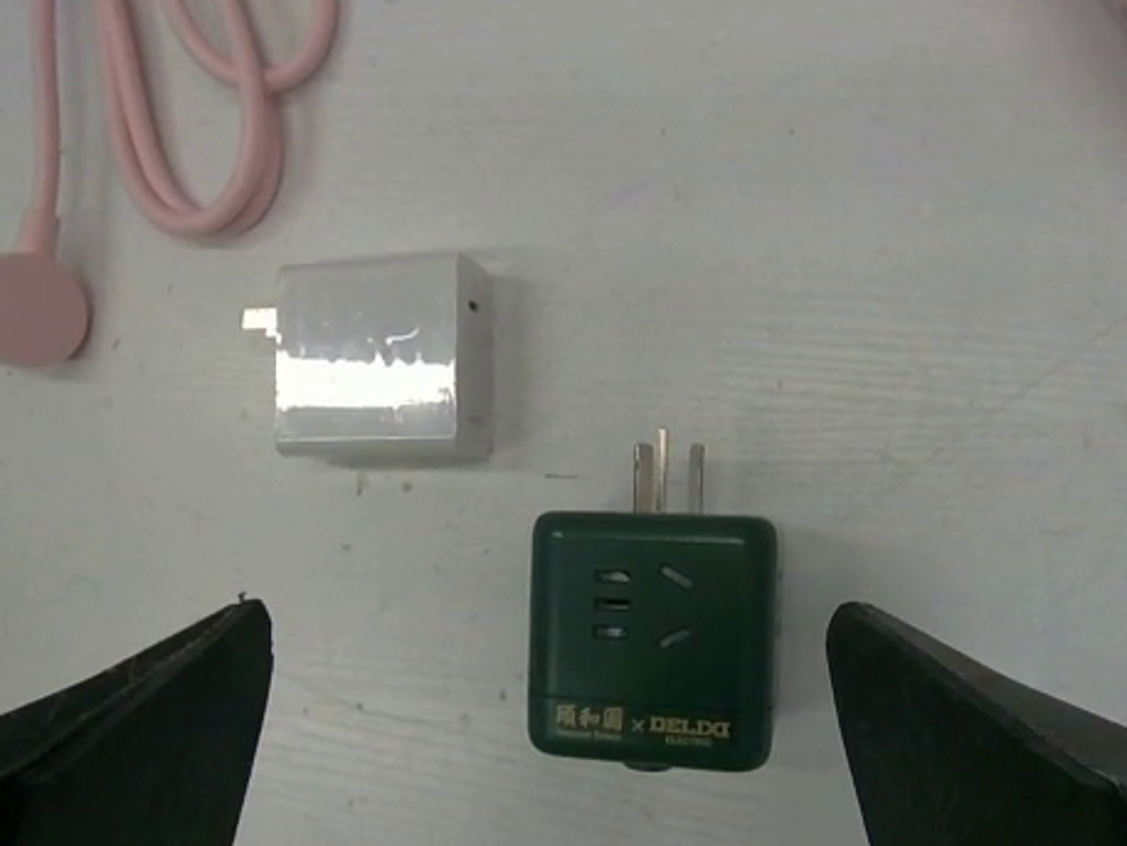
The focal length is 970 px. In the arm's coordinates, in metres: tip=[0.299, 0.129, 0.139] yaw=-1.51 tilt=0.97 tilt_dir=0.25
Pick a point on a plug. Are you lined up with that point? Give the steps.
Plug: pixel (654, 600)
Spot straight below the gripper: (637, 611)
Error right in the picture ≈ 0.004 m
Error up in the picture ≈ 0.003 m
Picture right, in the arm's axes = (cos(yaw), sin(yaw)) = (cos(-1.51), sin(-1.51)) = (0.061, -0.998)
Picture up, in the arm's axes = (-sin(yaw), cos(yaw)) = (0.998, 0.061)
Move = error right × picture right + error up × picture up = 0.004 × (0.061, -0.998) + 0.003 × (0.998, 0.061) = (0.003, -0.004) m
New position = tip + move = (0.299, 0.129) + (0.003, -0.004) = (0.302, 0.125) m
Length of the move = √(0.003² + (-0.004)²) = 0.005 m
Lined up (within 0.02 m)? 0.005 < 0.02, so yes
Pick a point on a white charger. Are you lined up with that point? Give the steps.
White charger: pixel (381, 336)
Spot straight below the gripper: (637, 611)
Error right in the picture ≈ -0.075 m
Error up in the picture ≈ 0.073 m
Picture right, in the arm's axes = (cos(yaw), sin(yaw)) = (cos(-1.51), sin(-1.51)) = (0.061, -0.998)
Picture up, in the arm's axes = (-sin(yaw), cos(yaw)) = (0.998, 0.061)
Move = error right × picture right + error up × picture up = -0.075 × (0.061, -0.998) + 0.073 × (0.998, 0.061) = (0.068, 0.079) m
New position = tip + move = (0.299, 0.129) + (0.068, 0.079) = (0.367, 0.208) m
Length of the move = √(0.068² + 0.079²) = 0.104 m
Lined up (within 0.02 m)? 0.104 ≥ 0.02, so no
